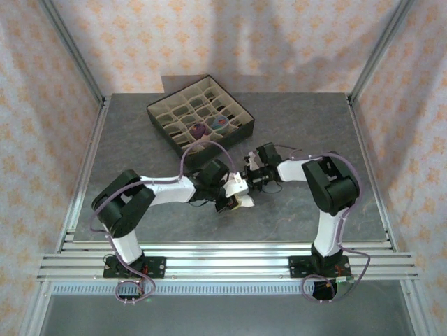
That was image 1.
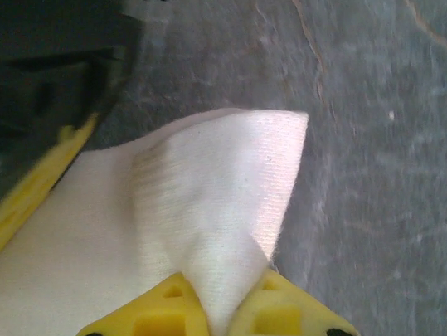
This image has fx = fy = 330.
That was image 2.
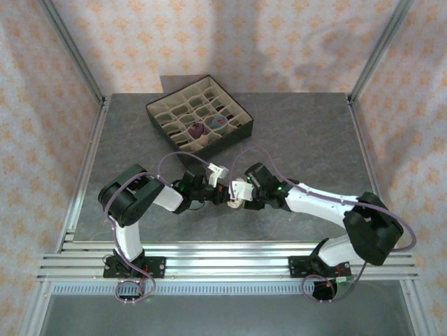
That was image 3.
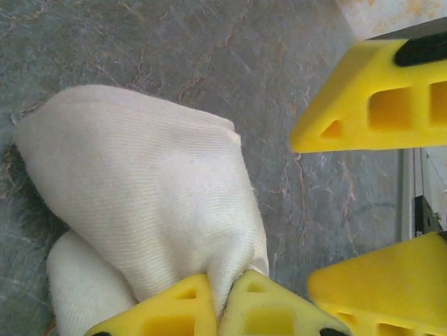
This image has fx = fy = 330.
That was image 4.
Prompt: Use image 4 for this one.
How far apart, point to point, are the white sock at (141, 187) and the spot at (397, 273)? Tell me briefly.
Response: Close to 98 mm.

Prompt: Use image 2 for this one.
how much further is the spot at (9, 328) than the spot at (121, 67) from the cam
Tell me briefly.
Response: Roughly 23 mm farther from the camera.

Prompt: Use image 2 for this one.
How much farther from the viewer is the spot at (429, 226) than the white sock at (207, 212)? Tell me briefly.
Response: Depth difference is 46 mm.

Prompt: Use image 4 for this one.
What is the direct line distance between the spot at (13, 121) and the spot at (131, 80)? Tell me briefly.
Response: The distance is about 53 mm.

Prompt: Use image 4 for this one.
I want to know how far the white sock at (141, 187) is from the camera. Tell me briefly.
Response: It's 86 mm away.

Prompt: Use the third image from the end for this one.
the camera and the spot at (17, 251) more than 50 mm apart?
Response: yes

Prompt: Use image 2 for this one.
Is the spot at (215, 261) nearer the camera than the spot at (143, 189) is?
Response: yes

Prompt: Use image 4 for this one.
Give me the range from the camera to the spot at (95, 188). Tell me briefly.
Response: 83 mm from the camera.

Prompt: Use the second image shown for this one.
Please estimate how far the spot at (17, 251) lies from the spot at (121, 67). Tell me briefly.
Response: Straight line: 70 mm.

